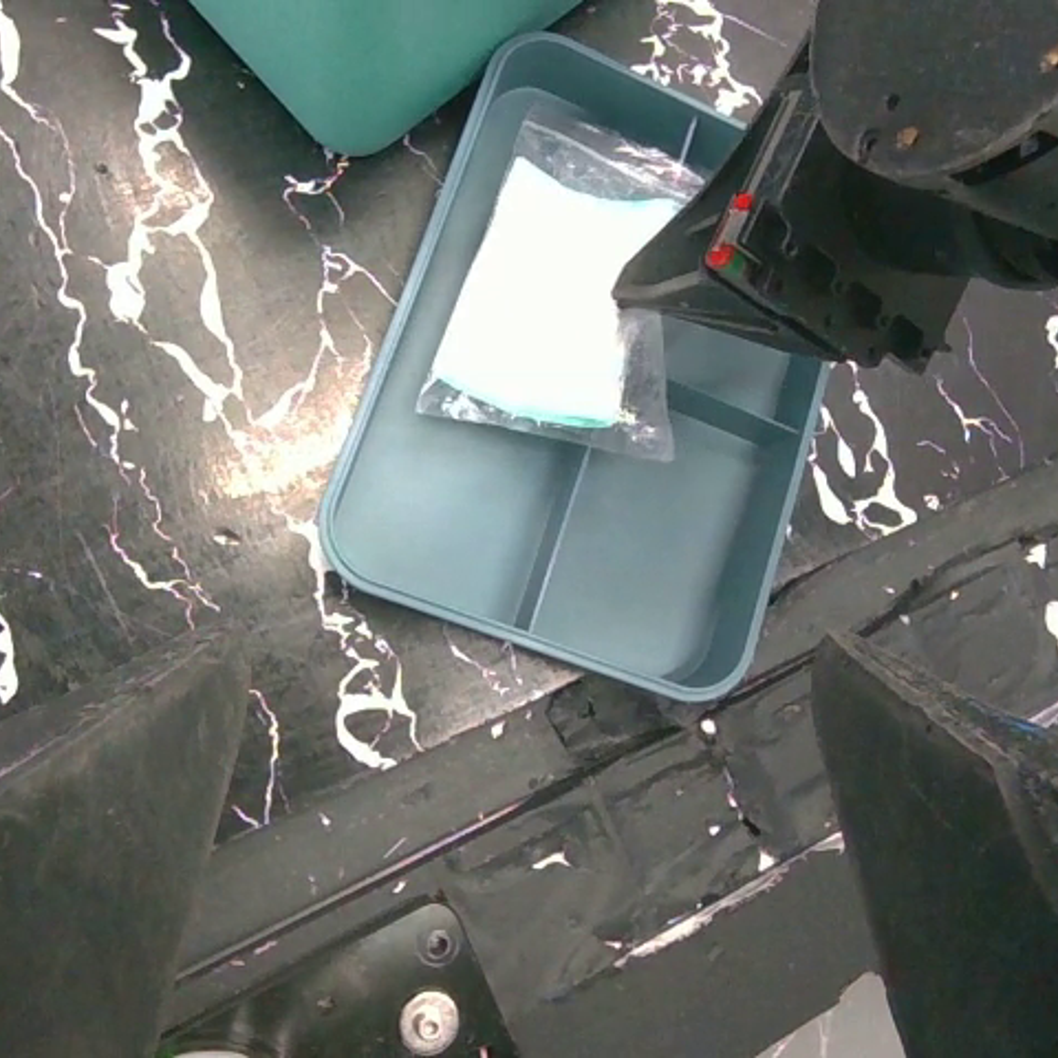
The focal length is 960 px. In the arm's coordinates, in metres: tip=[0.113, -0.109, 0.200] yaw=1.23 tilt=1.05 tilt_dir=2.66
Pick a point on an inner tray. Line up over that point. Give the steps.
Inner tray: at (574, 549)
Spot straight below the gripper: (393, 671)
Gap right in the image: about 0.065 m
Gap up in the image: about 0.045 m
Image right, in the arm's axes = (cos(yaw), sin(yaw)) = (cos(1.23), sin(1.23)) = (0.334, 0.942)
Image up, in the arm's axes = (-sin(yaw), cos(yaw)) = (-0.942, 0.334)
Move = gap right * image right + gap up * image up = 0.065 * (0.334, 0.942) + 0.045 * (-0.942, 0.334) = (-0.021, 0.076) m
Target = tip + move = (0.113, -0.109) + (-0.021, 0.076) = (0.092, -0.033) m
Length of the move = sqrt((-0.021)^2 + 0.076^2) = 0.079 m
Lined up before moving (within 0.02 m)? 0.079 >= 0.02, so no
